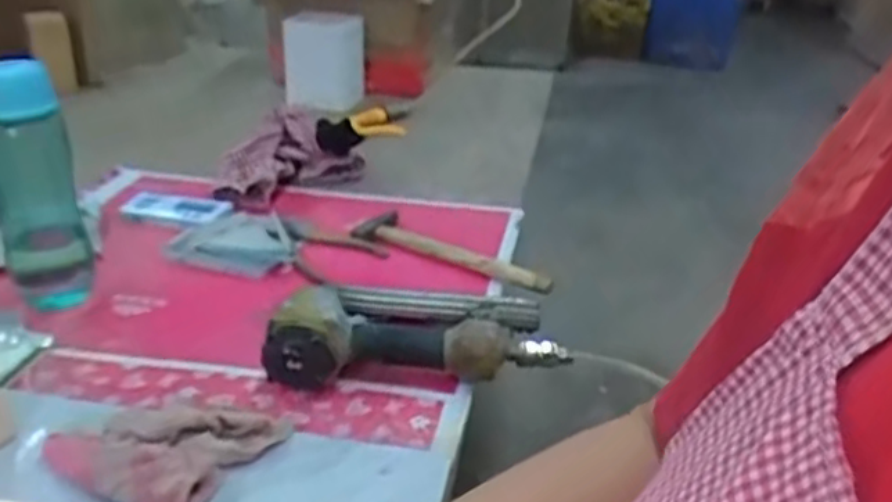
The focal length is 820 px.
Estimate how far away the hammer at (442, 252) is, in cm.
91.5
